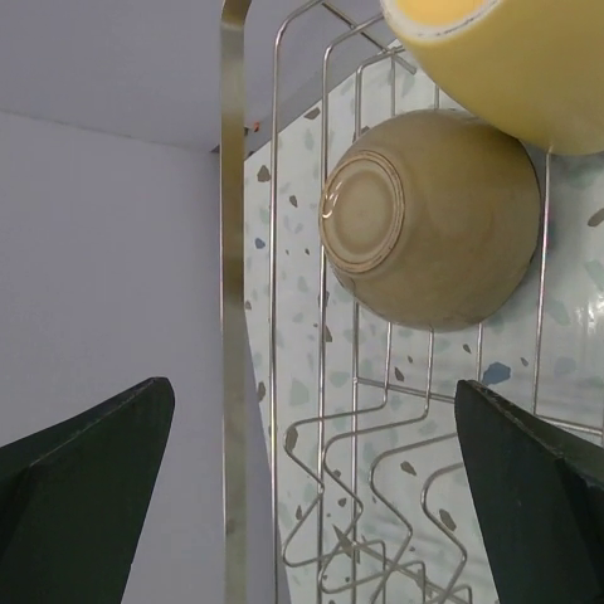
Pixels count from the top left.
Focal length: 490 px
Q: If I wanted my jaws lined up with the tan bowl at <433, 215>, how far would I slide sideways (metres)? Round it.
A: 0.05 metres right.
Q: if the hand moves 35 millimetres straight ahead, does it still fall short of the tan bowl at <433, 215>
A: Yes.
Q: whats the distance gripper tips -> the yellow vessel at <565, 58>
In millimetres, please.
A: 115 millimetres.
